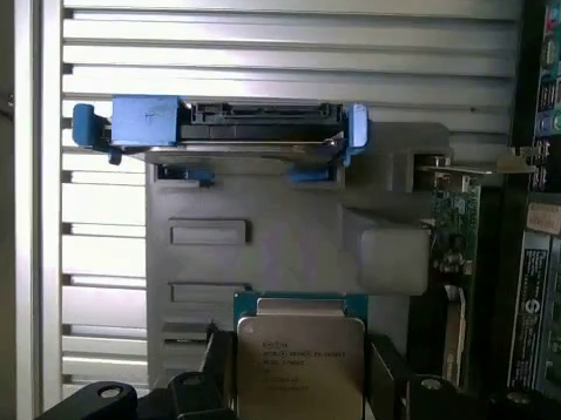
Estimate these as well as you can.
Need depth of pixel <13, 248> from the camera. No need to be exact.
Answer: 1150 mm
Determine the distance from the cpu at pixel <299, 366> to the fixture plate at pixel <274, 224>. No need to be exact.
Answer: 203 mm
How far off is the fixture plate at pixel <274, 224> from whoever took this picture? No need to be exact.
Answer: 334 mm
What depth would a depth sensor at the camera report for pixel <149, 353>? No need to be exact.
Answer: 341 mm
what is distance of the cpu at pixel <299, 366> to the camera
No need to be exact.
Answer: 134 mm
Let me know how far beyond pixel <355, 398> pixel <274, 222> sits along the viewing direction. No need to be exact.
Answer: 199 mm
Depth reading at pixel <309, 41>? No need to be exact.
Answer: 333 mm
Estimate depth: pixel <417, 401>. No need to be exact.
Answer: 95 mm
